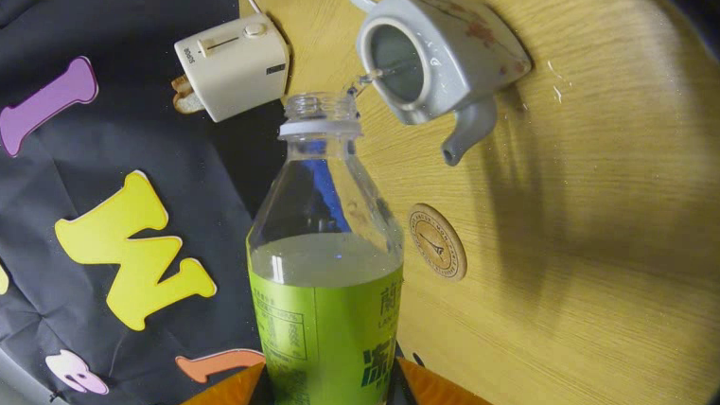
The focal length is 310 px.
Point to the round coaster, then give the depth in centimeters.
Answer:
(438, 241), 32.7 centimeters

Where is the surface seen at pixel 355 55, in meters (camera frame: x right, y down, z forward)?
(-0.001, -0.174, 0.280)

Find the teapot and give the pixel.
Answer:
[435,62]

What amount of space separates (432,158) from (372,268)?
0.646 ft

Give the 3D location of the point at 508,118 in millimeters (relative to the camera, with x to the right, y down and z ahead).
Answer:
(93, -62, 167)

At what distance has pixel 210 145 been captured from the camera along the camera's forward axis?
1.849 ft

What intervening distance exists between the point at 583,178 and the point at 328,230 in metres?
0.143

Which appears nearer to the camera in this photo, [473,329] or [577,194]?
[577,194]

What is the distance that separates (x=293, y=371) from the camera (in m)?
0.091

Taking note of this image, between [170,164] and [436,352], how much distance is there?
689 millimetres

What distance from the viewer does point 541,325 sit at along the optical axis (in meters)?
0.211

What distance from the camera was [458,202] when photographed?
0.863 feet

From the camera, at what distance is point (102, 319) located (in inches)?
19.92

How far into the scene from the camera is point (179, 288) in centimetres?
56.4

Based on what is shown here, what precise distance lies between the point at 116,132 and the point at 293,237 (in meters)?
0.663

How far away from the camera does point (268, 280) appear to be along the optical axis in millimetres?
89

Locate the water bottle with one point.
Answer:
(327, 272)

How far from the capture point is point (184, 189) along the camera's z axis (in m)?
0.554

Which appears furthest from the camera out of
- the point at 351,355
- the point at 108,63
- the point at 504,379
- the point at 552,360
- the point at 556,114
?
the point at 108,63

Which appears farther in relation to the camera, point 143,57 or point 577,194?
point 143,57
